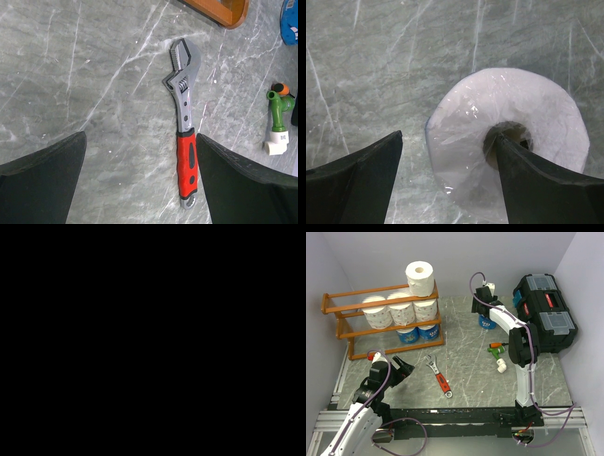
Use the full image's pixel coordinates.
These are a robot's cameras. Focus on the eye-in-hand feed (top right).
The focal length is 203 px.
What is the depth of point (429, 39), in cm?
24.1
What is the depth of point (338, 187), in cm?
7.0
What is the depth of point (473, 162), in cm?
14.9
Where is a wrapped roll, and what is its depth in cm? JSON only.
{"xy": [533, 112], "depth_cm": 15.0}
